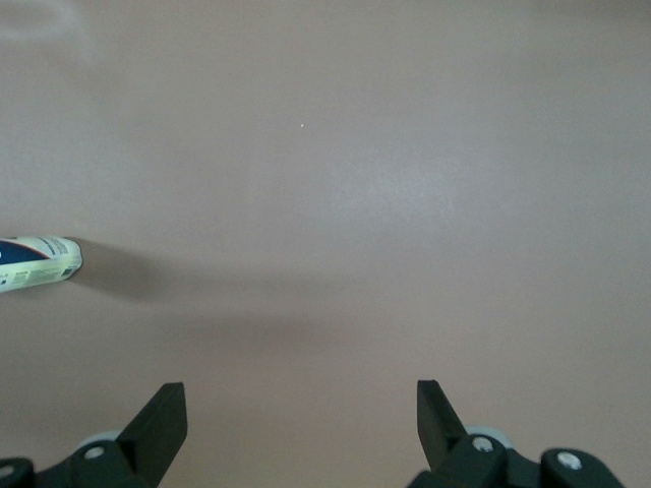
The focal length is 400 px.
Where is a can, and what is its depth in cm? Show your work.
Position in the image: (44, 259)
Opposite edges: (39, 237), (41, 284)
Span in the image = sqrt((41 - 39)**2 + (284 - 237)**2) = 47 px
Actual span ~ 6.8 cm
Depth = focal length * actual span / span in the image = 400 * 6.8 / 47 = 57.9 cm
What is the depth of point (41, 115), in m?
0.640
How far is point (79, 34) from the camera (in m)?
0.631
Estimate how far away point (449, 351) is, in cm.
64.6
